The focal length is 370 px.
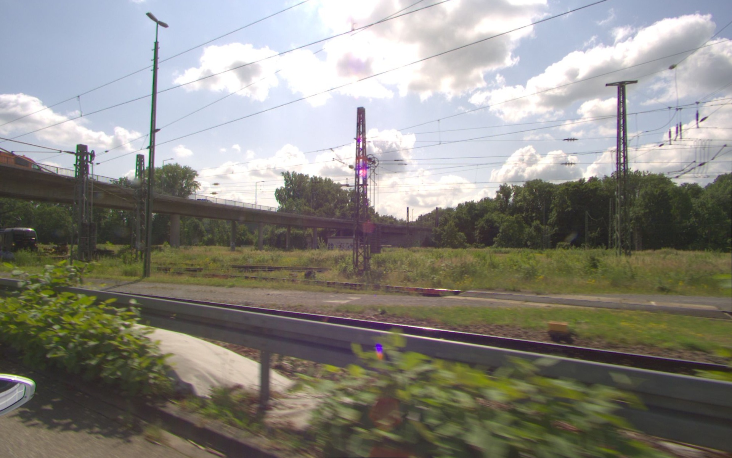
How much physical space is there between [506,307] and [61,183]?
49139mm

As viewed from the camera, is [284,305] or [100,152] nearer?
[284,305]

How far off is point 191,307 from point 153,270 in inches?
449

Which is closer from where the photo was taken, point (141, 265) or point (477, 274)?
point (477, 274)

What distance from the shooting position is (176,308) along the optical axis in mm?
10043

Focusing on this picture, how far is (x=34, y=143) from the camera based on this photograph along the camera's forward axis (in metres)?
19.1

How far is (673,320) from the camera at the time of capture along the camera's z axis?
27.3 feet

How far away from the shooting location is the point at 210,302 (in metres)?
10.4

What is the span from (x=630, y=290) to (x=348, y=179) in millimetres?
16277

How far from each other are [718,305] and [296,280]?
50.3ft

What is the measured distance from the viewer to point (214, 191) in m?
29.8

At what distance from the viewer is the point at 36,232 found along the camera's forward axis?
2049 inches

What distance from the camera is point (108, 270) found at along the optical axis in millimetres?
20840

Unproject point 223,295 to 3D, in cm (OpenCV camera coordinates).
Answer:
(-450, 182, 1183)

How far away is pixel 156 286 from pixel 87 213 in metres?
10.3

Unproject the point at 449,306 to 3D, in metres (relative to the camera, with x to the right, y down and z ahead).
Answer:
(2.18, 1.78, 9.88)

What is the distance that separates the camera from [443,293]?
13.3m

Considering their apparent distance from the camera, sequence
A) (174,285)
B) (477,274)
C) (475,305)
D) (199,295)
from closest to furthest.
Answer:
(475,305) → (199,295) → (174,285) → (477,274)

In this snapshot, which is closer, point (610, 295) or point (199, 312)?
point (199, 312)

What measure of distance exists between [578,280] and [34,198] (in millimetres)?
60079

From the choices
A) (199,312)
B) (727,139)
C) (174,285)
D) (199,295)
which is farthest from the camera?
(727,139)

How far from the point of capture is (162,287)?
549 inches

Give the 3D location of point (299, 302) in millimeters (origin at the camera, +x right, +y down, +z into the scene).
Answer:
(-1862, 1760, 10343)
